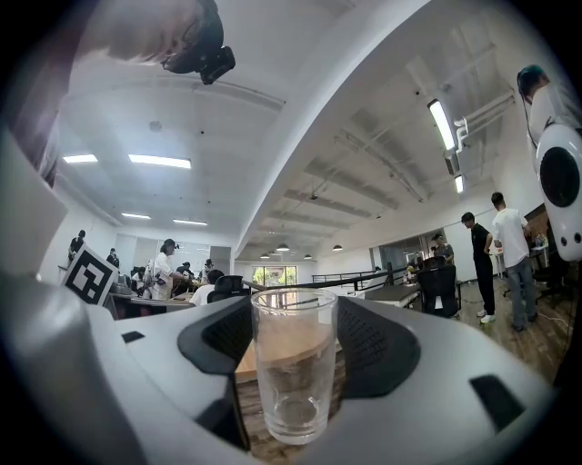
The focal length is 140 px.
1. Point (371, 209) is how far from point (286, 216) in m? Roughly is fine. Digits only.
3.8
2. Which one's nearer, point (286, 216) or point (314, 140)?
point (314, 140)
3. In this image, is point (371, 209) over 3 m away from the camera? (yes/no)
Yes.
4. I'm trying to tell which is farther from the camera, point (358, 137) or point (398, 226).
point (398, 226)
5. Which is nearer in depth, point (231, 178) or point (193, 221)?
point (231, 178)
